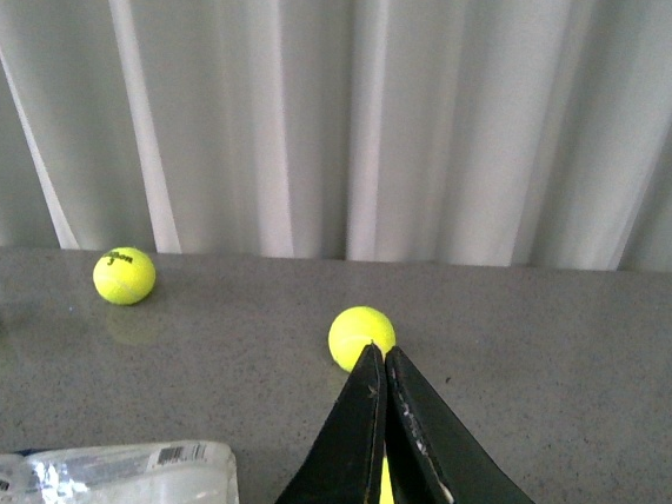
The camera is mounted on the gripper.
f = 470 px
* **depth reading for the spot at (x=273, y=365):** 49.6 centimetres
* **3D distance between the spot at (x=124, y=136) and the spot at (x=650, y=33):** 65.2 centimetres
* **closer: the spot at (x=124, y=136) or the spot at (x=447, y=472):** the spot at (x=447, y=472)
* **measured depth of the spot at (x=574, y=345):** 53.7 centimetres
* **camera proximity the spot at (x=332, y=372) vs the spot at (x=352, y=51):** the spot at (x=332, y=372)
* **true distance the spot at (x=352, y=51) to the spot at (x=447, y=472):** 56.7 centimetres
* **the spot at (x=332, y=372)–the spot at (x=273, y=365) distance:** 6.3 centimetres
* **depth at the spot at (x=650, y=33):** 52.0 centimetres
